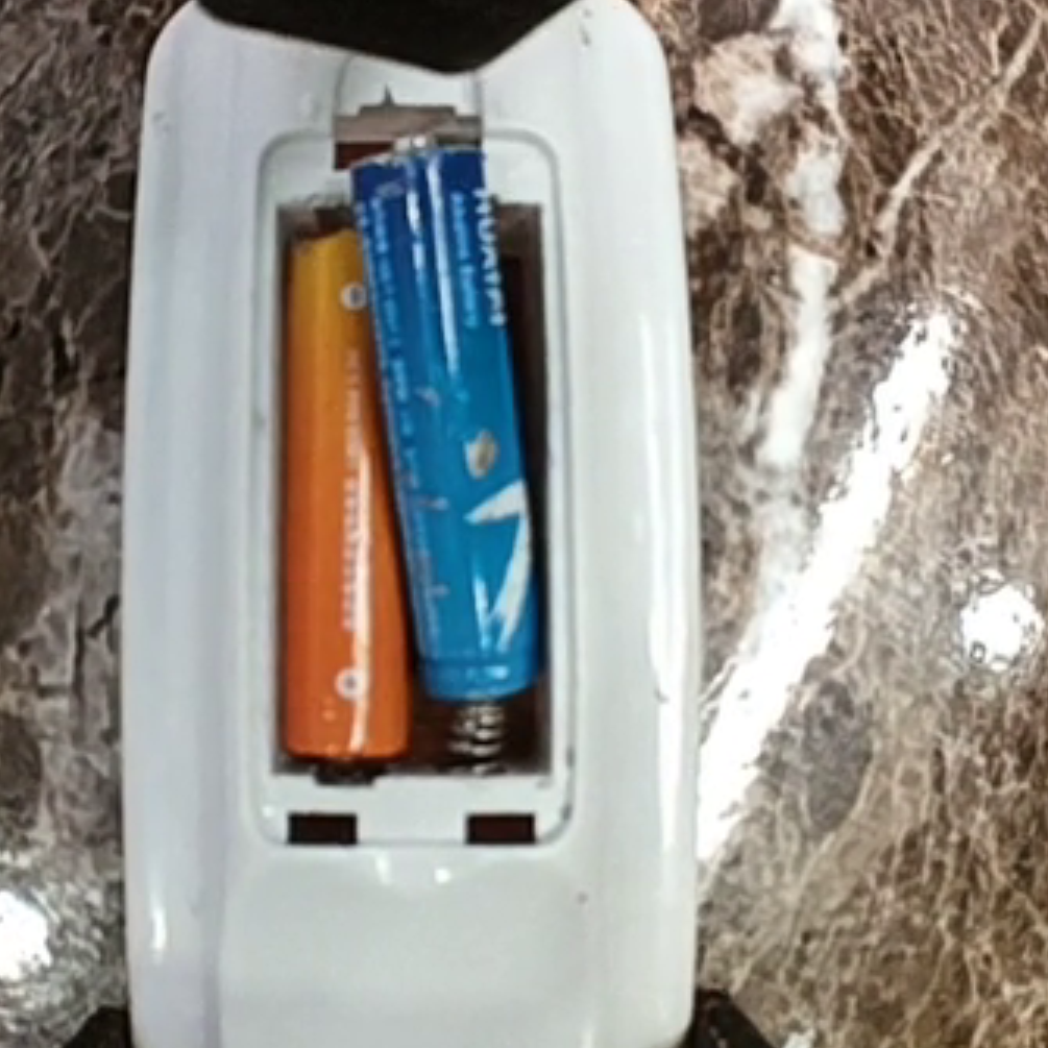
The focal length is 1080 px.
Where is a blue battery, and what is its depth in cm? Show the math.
Location: (423, 198)
Edge pixels: (416, 147), (490, 699)
Size in pixels = sqrt((490 - 416)**2 + (699 - 147)**2) = 557 px
Actual size ~ 4.2 cm
Depth = focal length * actual size / size in pixels = 1080 * 4.2 / 557 = 8.1 cm
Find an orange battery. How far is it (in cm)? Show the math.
Location: (345, 683)
Edge pixels: (345, 229), (345, 761)
Size in pixels = 761 - 229 = 532 px
Actual size ~ 4.2 cm
Depth = focal length * actual size / size in pixels = 1080 * 4.2 / 532 = 8.5 cm
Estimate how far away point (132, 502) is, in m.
0.087
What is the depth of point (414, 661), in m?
0.083
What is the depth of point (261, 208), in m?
0.087
